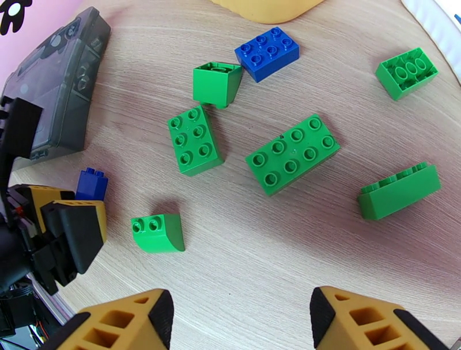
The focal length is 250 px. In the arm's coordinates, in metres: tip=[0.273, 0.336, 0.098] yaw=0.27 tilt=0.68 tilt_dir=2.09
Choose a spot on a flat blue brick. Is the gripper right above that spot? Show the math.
Flat blue brick: at (267, 53)
Spot straight below the gripper: (264, 265)
Error right in the image ≈ 0.010 m
Error up in the image ≈ 0.168 m
Image right, in the arm's axes = (cos(yaw), sin(yaw)) = (cos(0.27), sin(0.27)) = (0.964, 0.267)
Image up, in the arm's axes = (-sin(yaw), cos(yaw)) = (-0.267, 0.964)
Move = error right · image right + error up · image up = 0.010 · (0.964, 0.267) + 0.168 · (-0.267, 0.964) = (-0.035, 0.165) m
New position = tip + move = (0.273, 0.336) + (-0.035, 0.165) = (0.238, 0.501) m
Distance to move = √((-0.035)² + 0.165²) = 0.169 m
Lined up (within 0.02 m)? 0.169 ≥ 0.02, so no
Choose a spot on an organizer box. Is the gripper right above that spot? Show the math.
Organizer box: at (57, 98)
Spot straight below the gripper: (264, 265)
Error right in the image ≈ -0.201 m
Error up in the image ≈ 0.152 m
Image right, in the arm's axes = (cos(yaw), sin(yaw)) = (cos(0.27), sin(0.27)) = (0.964, 0.267)
Image up, in the arm's axes = (-sin(yaw), cos(yaw)) = (-0.267, 0.964)
Move = error right · image right + error up · image up = -0.201 · (0.964, 0.267) + 0.152 · (-0.267, 0.964) = (-0.234, 0.093) m
New position = tip + move = (0.273, 0.336) + (-0.234, 0.093) = (0.039, 0.429) m
Distance to move = √((-0.234)² + 0.093²) = 0.252 m
Lined up (within 0.02 m)? 0.252 ≥ 0.02, so no
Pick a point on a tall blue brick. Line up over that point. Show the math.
Tall blue brick: at (92, 185)
Spot straight below the gripper: (264, 265)
Error right in the image ≈ -0.161 m
Error up in the image ≈ 0.065 m
Image right, in the arm's axes = (cos(yaw), sin(yaw)) = (cos(0.27), sin(0.27)) = (0.964, 0.267)
Image up, in the arm's axes = (-sin(yaw), cos(yaw)) = (-0.267, 0.964)
Move = error right · image right + error up · image up = -0.161 · (0.964, 0.267) + 0.065 · (-0.267, 0.964) = (-0.173, 0.020) m
New position = tip + move = (0.273, 0.336) + (-0.173, 0.020) = (0.100, 0.356) m
Distance to move = √((-0.173)² + 0.020²) = 0.174 m
Lined up before moving (within 0.02 m)? 0.174 ≥ 0.02, so no
